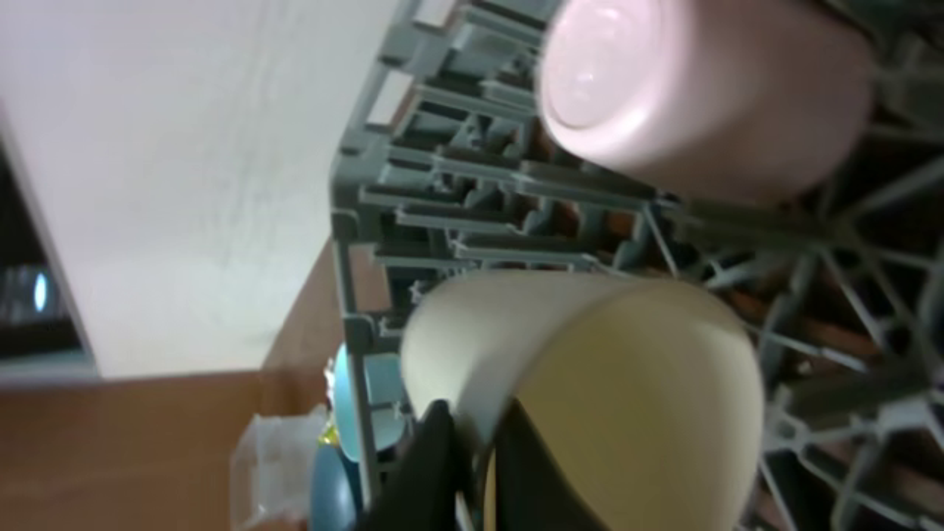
Tell me whether the pink cup near (x=705, y=93) is left or right of the end effector. Format: JSON
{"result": "right"}
Would the pink cup near (x=705, y=93) remain out ahead of the end effector after it moves 2 cm forward? Format: JSON
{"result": true}
